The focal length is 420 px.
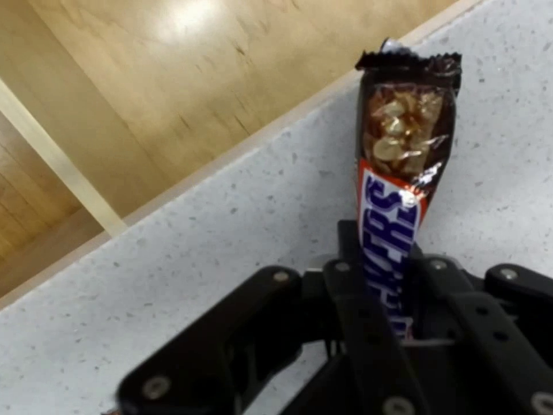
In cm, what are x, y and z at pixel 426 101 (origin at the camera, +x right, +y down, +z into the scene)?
(4.2, -3.0, 11.8)

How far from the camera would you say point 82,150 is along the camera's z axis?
0.812ft

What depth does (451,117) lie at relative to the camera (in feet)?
0.390

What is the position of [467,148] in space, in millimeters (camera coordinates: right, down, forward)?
(78, -24, 169)

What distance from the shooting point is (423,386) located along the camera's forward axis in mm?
84

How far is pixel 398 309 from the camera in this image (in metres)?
0.140

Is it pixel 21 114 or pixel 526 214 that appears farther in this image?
pixel 21 114

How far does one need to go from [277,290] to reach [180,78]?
23.3cm

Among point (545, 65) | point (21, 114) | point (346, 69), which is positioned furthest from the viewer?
point (346, 69)

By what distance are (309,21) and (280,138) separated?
16.1cm

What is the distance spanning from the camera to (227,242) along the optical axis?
0.594 ft

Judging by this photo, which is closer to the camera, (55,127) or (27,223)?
(55,127)

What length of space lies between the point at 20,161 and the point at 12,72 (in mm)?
957

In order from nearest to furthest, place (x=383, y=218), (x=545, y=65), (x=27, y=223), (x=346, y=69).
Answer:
(x=383, y=218) → (x=545, y=65) → (x=346, y=69) → (x=27, y=223)

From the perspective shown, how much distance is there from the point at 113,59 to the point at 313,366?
24.6 cm

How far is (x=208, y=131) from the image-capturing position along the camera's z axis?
0.318m

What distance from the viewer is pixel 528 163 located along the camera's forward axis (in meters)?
0.171

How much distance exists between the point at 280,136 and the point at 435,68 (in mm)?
66

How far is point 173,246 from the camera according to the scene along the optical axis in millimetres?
180

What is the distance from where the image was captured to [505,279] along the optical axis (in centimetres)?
11.6

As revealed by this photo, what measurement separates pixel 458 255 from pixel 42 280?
0.608 feet

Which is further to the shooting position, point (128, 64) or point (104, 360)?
point (128, 64)

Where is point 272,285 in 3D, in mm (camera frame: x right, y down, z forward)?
(-1, 22, 118)
